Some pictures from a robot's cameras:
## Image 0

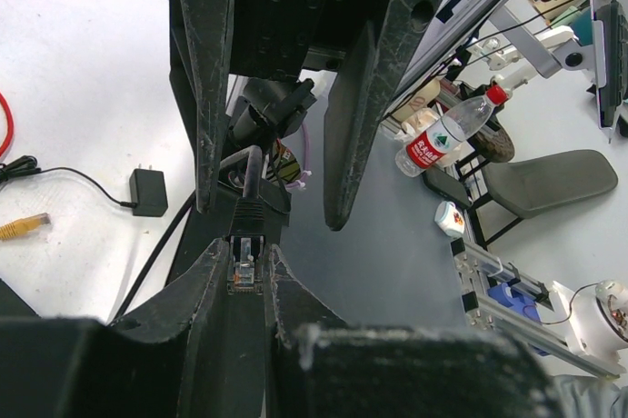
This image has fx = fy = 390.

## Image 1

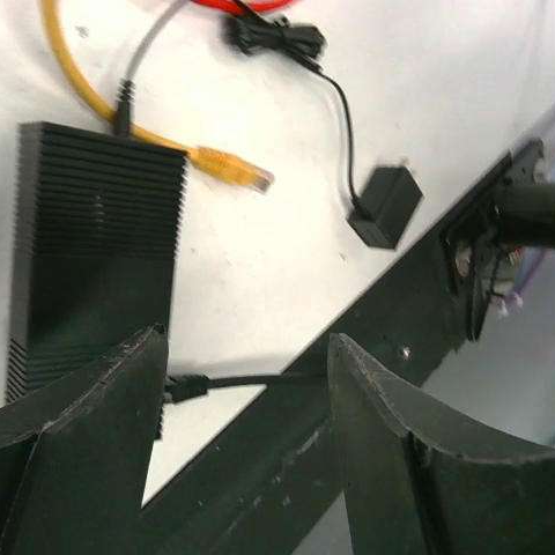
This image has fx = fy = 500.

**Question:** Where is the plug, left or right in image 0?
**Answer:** Left.

